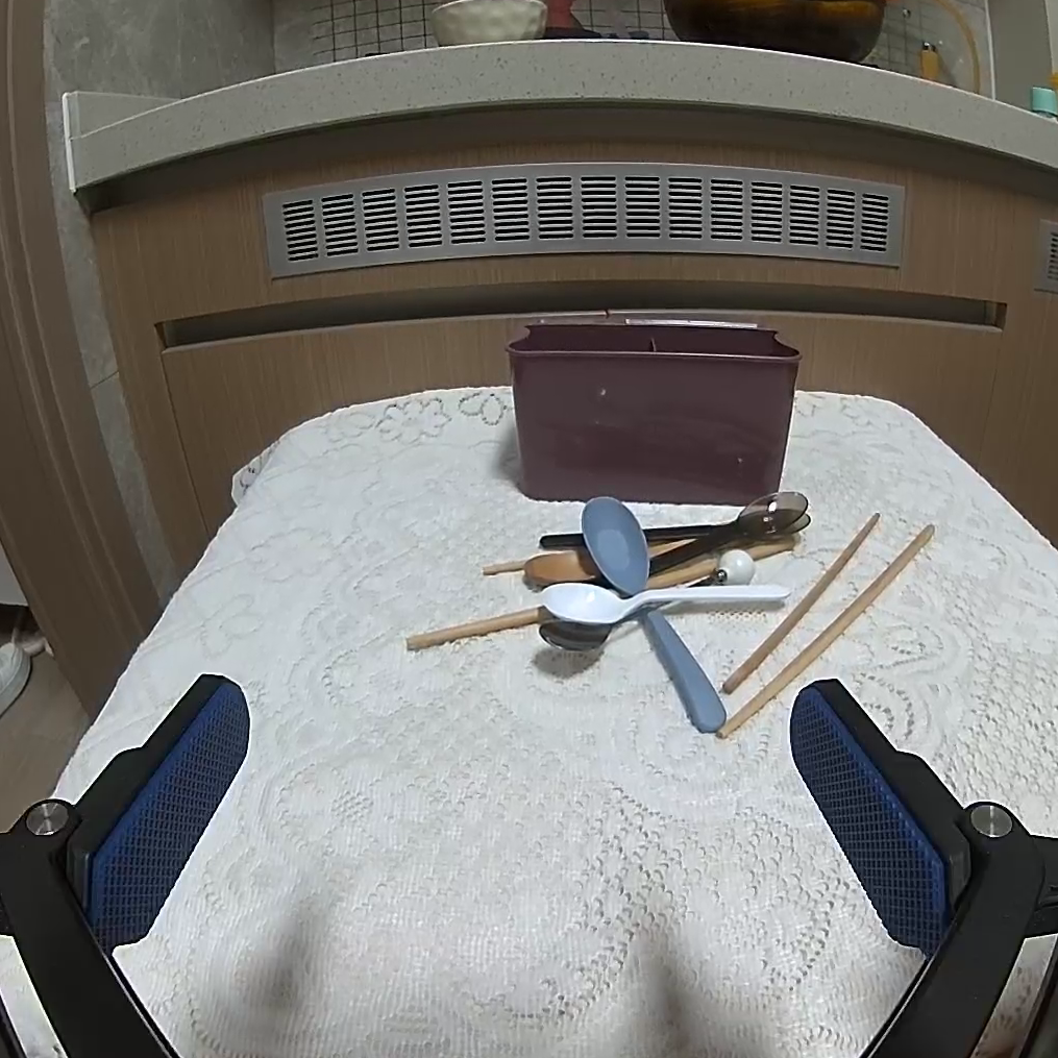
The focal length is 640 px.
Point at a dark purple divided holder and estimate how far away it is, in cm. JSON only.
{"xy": [654, 427], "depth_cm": 40.3}
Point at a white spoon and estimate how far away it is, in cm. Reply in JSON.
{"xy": [620, 605], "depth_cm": 32.0}
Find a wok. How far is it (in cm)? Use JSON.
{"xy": [768, 10], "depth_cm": 54.3}
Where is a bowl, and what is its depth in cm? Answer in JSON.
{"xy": [486, 20], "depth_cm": 48.5}
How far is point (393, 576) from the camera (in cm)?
37.2
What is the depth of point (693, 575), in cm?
35.5
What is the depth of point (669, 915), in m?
0.181
